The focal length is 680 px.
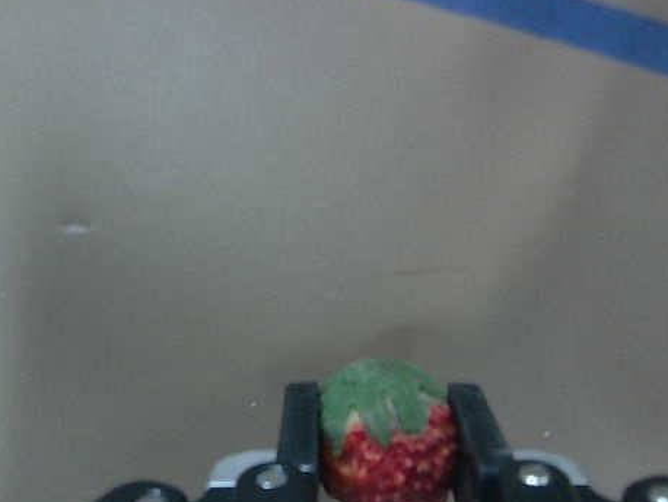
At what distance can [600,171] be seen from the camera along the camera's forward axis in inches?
5.94

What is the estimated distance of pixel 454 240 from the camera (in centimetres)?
15.6

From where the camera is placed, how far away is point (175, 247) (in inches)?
6.22

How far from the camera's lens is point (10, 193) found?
156 mm

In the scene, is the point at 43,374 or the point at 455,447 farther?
the point at 43,374

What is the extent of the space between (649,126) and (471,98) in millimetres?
39

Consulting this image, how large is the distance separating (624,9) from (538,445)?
10.2 cm

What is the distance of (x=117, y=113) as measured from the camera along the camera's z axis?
15.1 centimetres

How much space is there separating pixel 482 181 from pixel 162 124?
0.235 feet

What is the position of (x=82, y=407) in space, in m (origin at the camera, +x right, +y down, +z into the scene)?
(-0.062, 0.039, 0.169)

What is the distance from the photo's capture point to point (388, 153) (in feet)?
0.496

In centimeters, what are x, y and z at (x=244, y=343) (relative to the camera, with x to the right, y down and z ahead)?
(-2.2, 2.2, 16.3)

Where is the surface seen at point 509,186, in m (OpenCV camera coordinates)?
(0.039, -0.014, 0.152)

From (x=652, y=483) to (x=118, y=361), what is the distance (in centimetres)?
11.8

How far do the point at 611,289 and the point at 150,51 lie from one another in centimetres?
11.6

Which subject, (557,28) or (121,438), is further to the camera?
(121,438)

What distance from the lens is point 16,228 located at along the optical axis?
6.21 inches

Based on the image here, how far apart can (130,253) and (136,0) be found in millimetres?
55

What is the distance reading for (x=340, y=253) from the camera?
0.157 m

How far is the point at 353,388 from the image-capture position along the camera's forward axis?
0.478 ft
